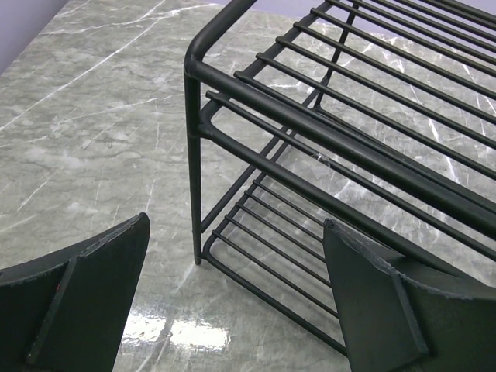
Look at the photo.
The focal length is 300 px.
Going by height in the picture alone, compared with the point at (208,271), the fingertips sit higher.
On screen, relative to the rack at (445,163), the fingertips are lower.
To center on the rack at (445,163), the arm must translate right.
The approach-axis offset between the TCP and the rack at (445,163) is 139 millimetres.
